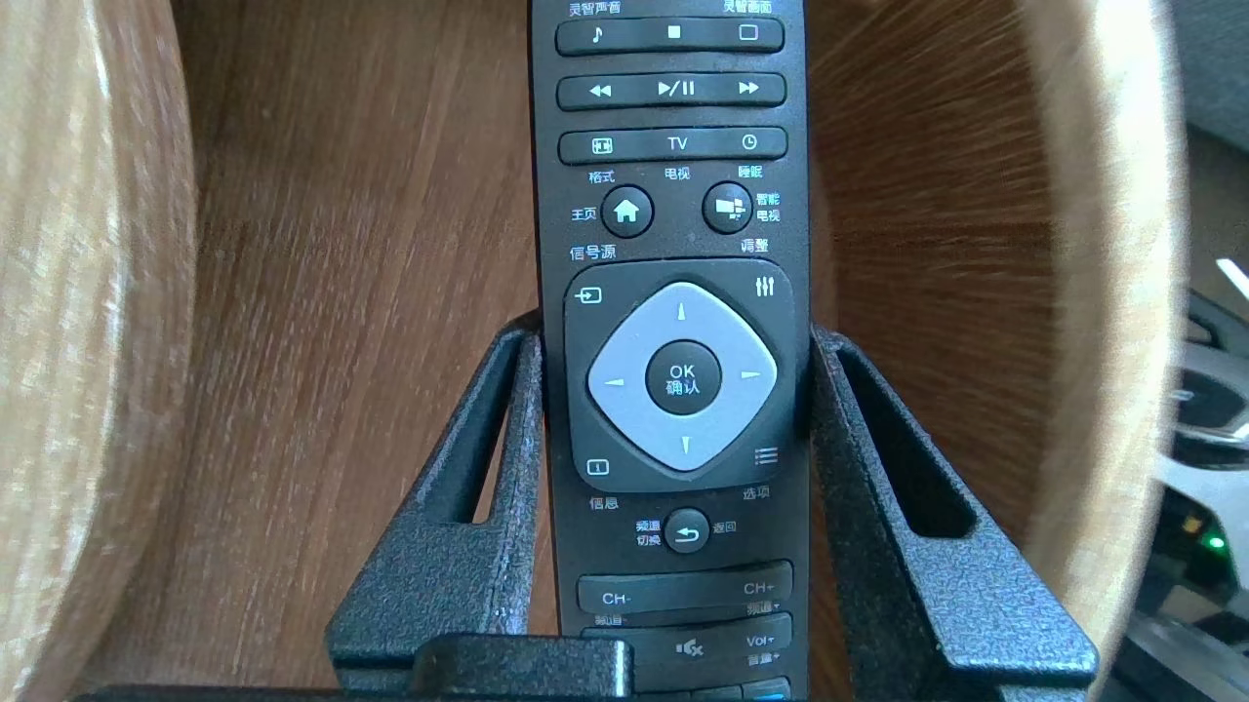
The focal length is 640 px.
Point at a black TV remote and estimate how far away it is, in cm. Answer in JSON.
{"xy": [673, 195], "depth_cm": 11.5}
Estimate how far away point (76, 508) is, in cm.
12.6
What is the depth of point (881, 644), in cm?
8.0
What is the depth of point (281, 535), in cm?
21.7
